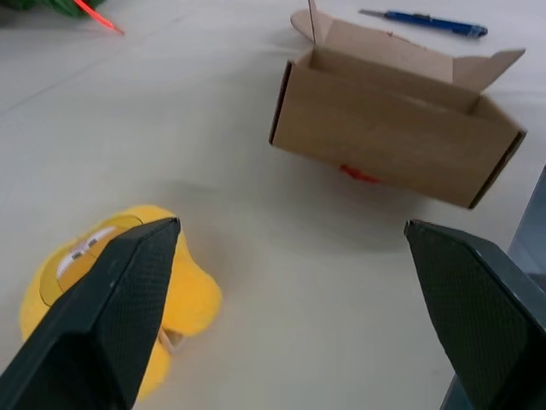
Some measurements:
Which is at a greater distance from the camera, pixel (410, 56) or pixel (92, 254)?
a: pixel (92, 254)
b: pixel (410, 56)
b: pixel (410, 56)
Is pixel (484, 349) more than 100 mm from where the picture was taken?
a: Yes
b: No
b: No
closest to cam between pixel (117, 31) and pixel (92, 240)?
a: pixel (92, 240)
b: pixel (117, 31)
a: pixel (92, 240)
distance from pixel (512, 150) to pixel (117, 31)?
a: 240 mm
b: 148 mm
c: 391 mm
c: 391 mm
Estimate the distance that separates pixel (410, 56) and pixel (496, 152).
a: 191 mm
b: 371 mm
a: 191 mm
